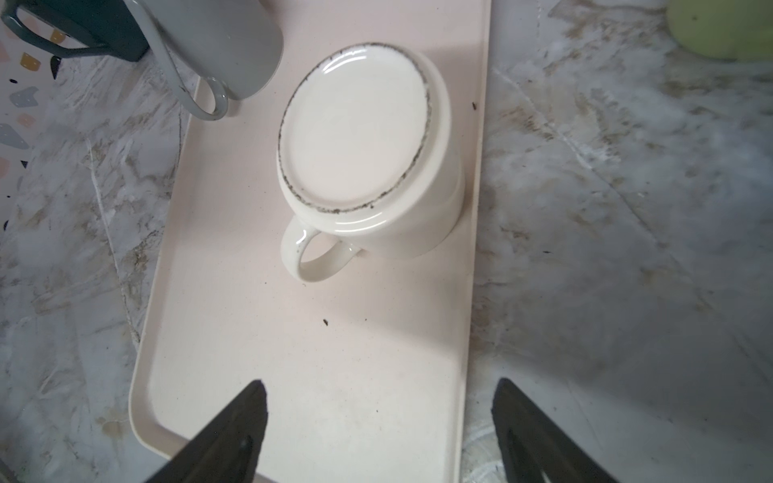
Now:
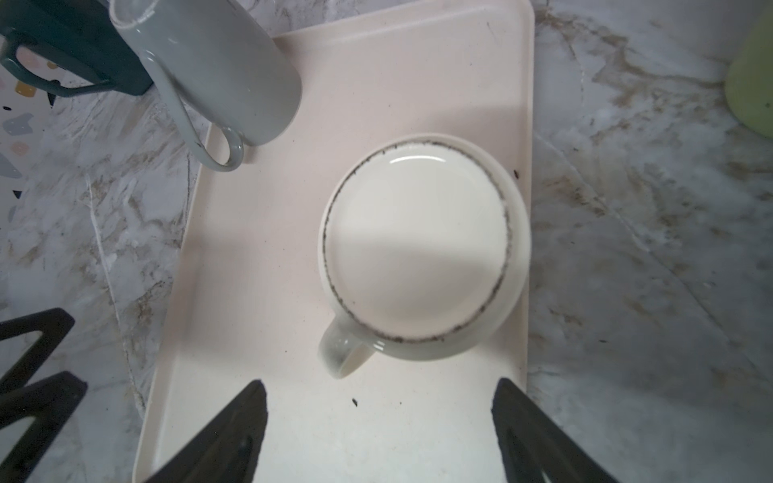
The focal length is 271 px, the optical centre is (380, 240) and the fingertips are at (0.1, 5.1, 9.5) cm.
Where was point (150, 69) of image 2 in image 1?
[136, 13]
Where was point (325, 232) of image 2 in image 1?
[280, 133]
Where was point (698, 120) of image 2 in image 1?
[642, 45]
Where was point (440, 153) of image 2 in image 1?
[377, 53]
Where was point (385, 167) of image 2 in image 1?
[332, 71]
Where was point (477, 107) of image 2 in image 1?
[441, 47]
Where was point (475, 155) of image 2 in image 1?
[405, 50]
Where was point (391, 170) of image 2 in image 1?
[336, 73]
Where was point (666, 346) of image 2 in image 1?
[602, 252]
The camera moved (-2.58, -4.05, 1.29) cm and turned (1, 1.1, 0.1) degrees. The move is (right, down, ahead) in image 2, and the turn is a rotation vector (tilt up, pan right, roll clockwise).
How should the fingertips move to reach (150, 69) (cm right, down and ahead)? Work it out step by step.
Same point in image 1: (136, 13)
Lens distortion: small, but non-square pixels can throw off triangulation
Depth ≈ 16.8 cm
Right of the camera ≈ -14.3 cm
Down from the camera ≈ -9.9 cm
From the fingertips = (right, down, depth) − fingertips = (-14.3, -9.9, 16.8) − (0.1, 5.1, 9.5) = (-14.4, -15.0, 7.3) cm
If I closed now, would that point be between the fingertips? no
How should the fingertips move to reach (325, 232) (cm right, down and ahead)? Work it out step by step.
Same point in image 1: (280, 133)
Lens distortion: small
Corrected for the turn = (280, 133) rotated by (-1, -1.1, -0.1) degrees = (275, 138)
Disparity in y = 138 − 232 = -94 px
Pixels from centre = 138 − 240 = -102 px
Depth = (focal length × move down − pixels from centre × move ahead) ÷ disparity = (271 × (-4.05) − (-102) × 1.29) ÷ (-94) = (-1097.55 − (-131.58)) ÷ (-94) = -965.97 ÷ (-94) = 10.3 cm
Right of the camera = (x − centre x) × depth ÷ focal length = (325 − 380) × 10.3 ÷ 271 = -2.1 cm
Down from the camera = (y − centre y) × depth ÷ focal length = (232 − 240) × 10.3 ÷ 271 = -0.3 cm
From the fingertips = (right, down, depth) − fingertips = (-2.1, -0.3, 10.3) − (0.1, 5.1, 9.5) = (-2.2, -5.4, 0.8) cm
If I closed now, would that point be between the fingertips? no
